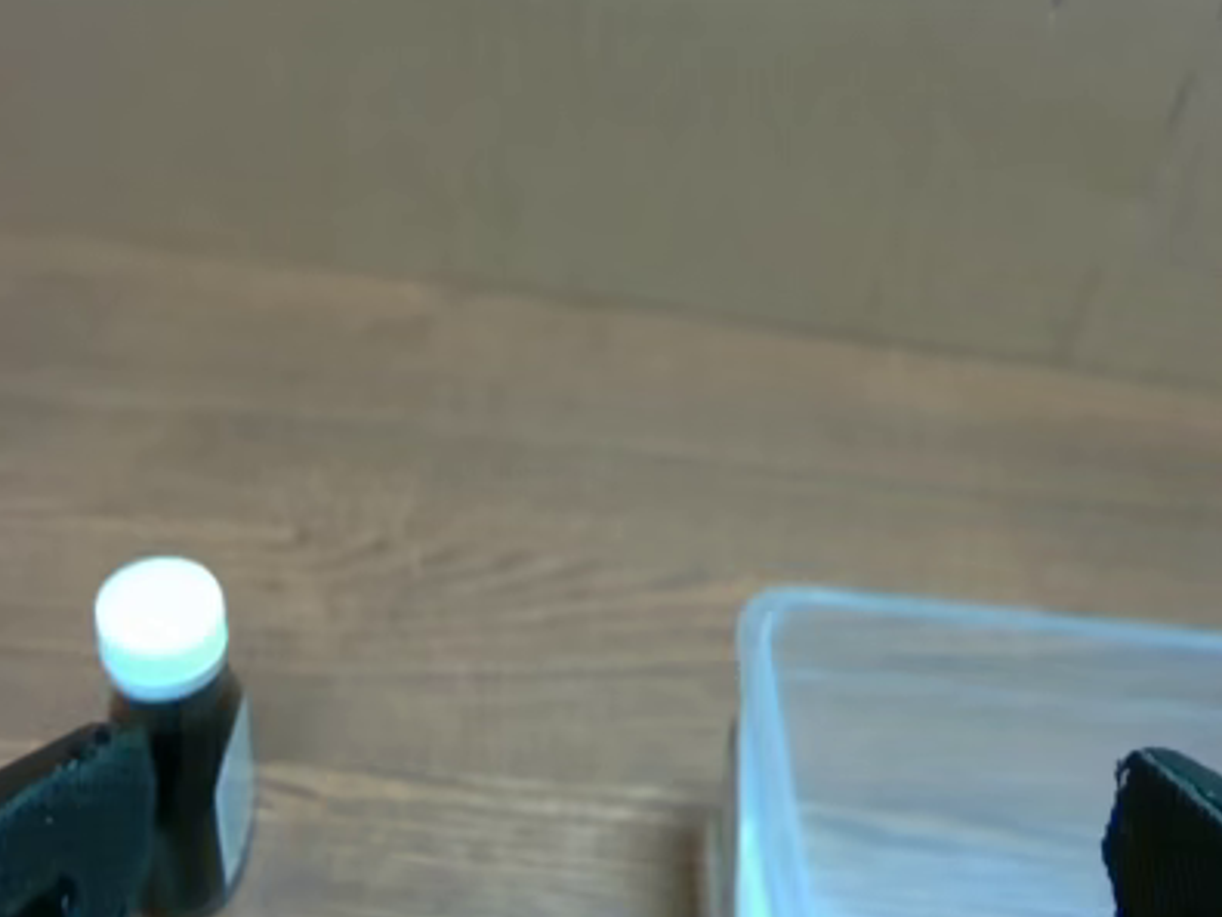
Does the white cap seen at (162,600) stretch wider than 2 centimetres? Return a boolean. True
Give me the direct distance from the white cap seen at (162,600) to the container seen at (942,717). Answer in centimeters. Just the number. 25.0
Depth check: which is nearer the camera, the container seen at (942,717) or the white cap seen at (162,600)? white cap
